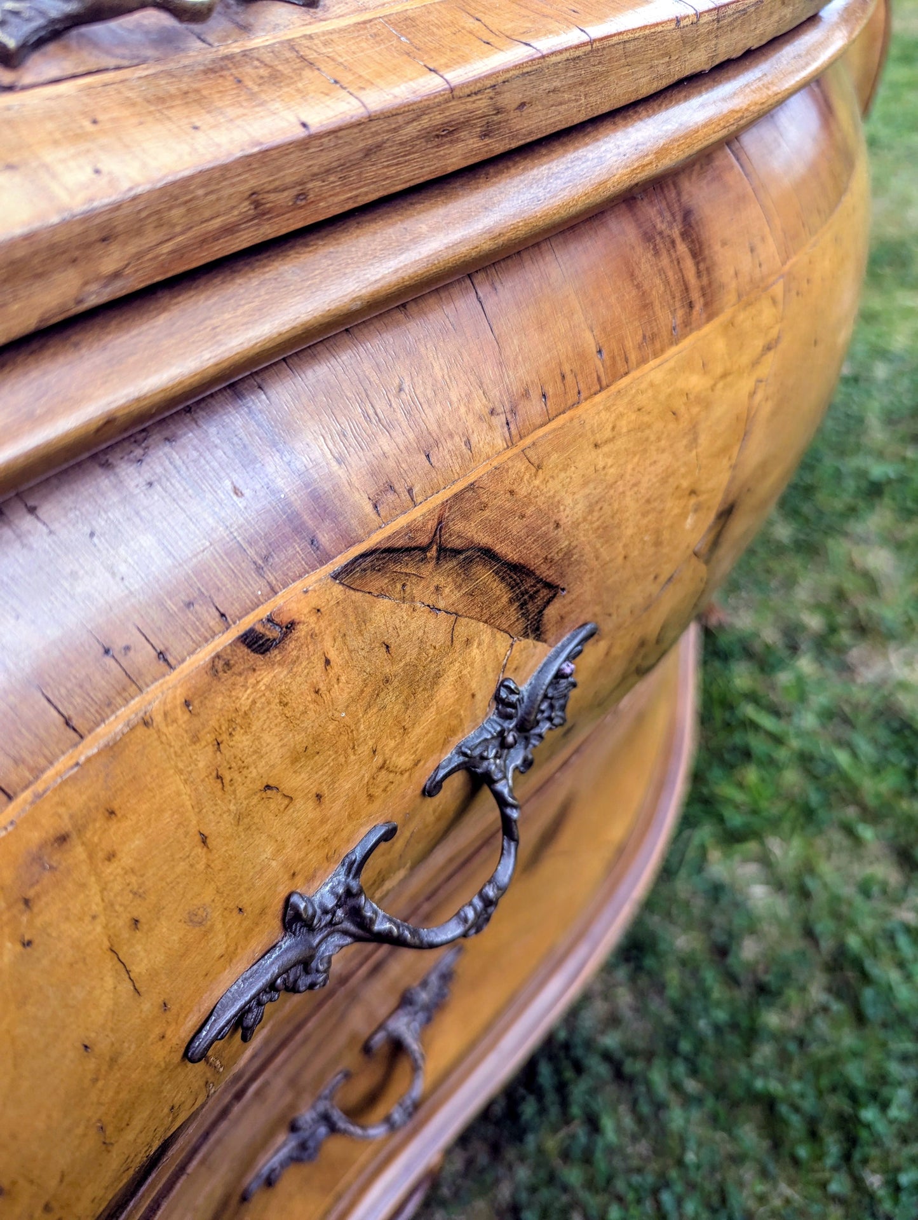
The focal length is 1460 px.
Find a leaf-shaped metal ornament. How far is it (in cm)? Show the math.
Pixel: (346, 889)
Edge pixels: (196, 1062), (595, 626)
Size in the image = √((595 - 196)² + (1062 - 626)²) = 591 px
Actual size ≈ 12.0 cm
Distance from the camera = focal length × actual size / size in the image = 1460 × 12.0 / 591 = 29.6 cm
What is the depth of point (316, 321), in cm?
26.4
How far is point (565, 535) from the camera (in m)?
0.307
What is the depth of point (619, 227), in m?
0.310
